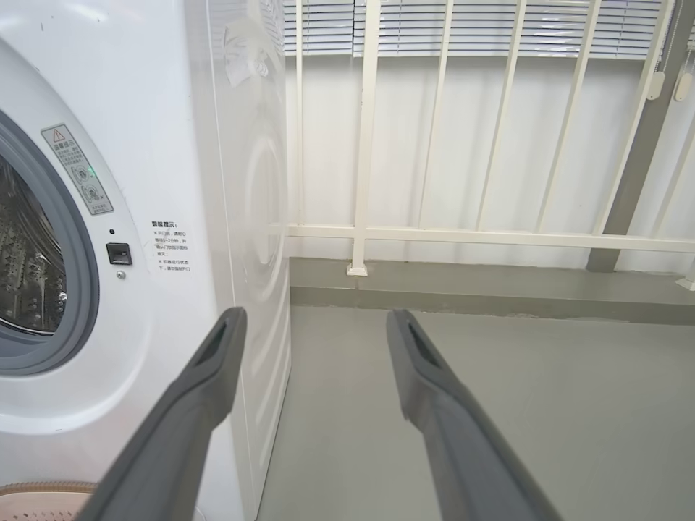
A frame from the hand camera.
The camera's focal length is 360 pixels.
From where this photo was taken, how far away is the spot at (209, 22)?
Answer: 271 millimetres.
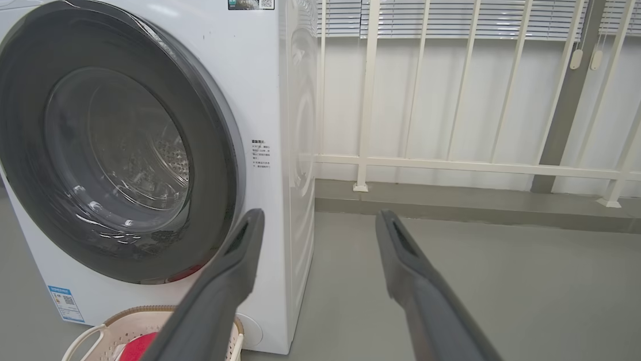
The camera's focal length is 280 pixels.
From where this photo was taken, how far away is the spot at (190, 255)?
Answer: 498 millimetres.
